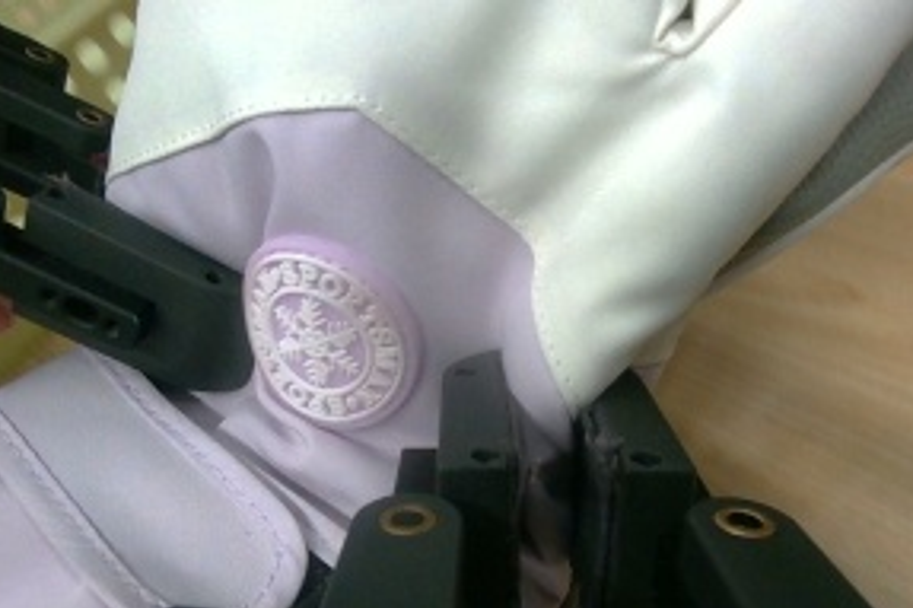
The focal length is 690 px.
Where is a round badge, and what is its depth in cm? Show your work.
Pixel: (329, 326)
Edge pixels: (330, 243), (330, 424)
Size in the image = 424 - 243 = 181 px
True size: about 2.5 cm
Depth = focal length * true size / size in the image = 690 * 2.5 / 181 = 9.5 cm
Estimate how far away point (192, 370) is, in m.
0.10
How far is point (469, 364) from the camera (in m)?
0.10
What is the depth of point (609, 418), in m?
0.09
